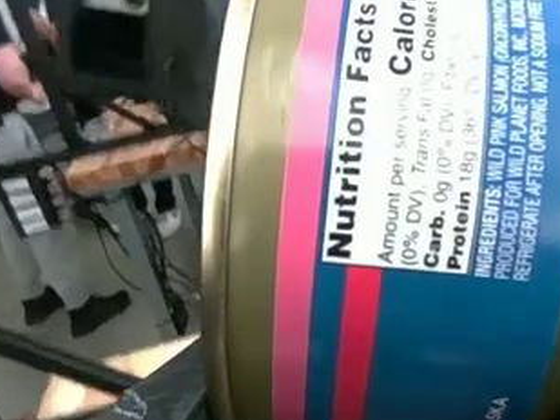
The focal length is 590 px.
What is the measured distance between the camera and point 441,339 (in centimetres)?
7.0

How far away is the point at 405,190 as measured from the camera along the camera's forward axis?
68 mm

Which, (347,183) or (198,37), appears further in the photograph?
(198,37)

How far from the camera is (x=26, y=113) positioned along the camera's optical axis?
5.874 ft

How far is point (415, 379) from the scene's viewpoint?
7.2 centimetres

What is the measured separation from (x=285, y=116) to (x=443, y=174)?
2.0cm

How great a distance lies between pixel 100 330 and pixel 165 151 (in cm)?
100.4

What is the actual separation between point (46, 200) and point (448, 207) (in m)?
1.961

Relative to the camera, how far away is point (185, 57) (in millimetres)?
165

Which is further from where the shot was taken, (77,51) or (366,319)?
(77,51)

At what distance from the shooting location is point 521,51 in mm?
72

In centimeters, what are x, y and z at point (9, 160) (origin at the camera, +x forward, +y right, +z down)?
(174.1, -76.4, -13.9)

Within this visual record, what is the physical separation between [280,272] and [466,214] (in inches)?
0.90

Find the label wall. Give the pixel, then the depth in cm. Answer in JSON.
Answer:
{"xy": [414, 198], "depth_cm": 6.8}

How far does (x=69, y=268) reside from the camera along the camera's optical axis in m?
2.555

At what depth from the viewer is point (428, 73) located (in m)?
0.070

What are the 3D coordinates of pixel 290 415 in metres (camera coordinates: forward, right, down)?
(0.078, 0.002, 0.028)

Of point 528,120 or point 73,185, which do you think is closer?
point 528,120
